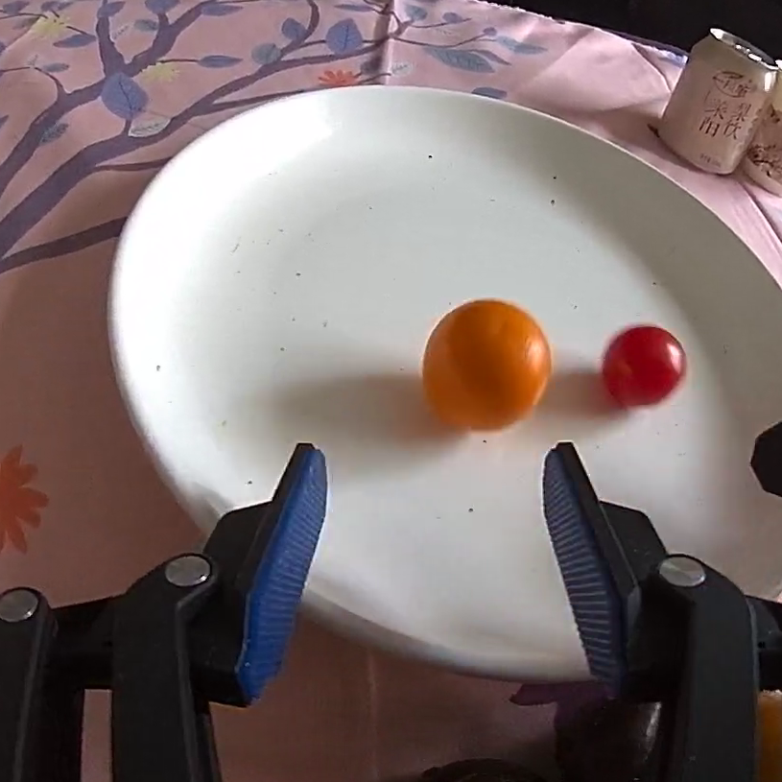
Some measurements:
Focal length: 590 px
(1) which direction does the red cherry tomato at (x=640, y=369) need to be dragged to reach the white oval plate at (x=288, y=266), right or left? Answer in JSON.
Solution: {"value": "left"}
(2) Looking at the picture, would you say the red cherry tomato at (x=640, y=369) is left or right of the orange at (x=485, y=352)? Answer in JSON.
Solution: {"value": "right"}
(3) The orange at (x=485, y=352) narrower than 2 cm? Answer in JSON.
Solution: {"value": false}
